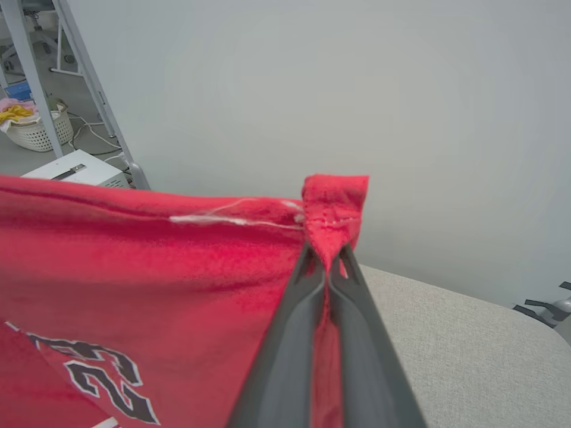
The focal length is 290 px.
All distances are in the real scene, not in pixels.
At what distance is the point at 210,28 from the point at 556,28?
1.734 feet

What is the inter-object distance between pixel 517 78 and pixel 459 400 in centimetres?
44.0

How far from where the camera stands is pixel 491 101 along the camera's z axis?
1.330 ft

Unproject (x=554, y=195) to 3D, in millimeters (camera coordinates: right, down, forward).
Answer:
(459, -31, 446)

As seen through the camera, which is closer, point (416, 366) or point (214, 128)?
point (416, 366)

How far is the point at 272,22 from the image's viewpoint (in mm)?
477

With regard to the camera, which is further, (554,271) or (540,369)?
(554,271)

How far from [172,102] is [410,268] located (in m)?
0.69

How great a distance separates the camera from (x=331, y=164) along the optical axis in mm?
609

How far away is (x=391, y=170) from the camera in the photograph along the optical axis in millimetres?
554

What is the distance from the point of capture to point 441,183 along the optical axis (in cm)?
52.5

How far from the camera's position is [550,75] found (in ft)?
1.16

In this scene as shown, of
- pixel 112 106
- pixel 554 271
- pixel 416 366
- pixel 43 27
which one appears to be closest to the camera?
pixel 416 366

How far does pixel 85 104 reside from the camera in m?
1.84

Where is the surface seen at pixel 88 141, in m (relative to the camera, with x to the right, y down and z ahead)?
(-0.970, -0.357, 1.519)

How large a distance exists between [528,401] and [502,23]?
492 mm

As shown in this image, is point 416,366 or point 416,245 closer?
point 416,366

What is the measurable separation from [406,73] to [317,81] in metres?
0.15

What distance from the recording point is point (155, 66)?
0.65 meters

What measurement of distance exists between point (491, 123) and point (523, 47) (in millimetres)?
111

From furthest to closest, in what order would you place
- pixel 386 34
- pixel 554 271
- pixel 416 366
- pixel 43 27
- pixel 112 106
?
pixel 43 27 → pixel 112 106 → pixel 554 271 → pixel 386 34 → pixel 416 366

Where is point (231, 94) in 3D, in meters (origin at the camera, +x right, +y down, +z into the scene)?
(-0.110, -0.244, 0.606)

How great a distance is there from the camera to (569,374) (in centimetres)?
35.9
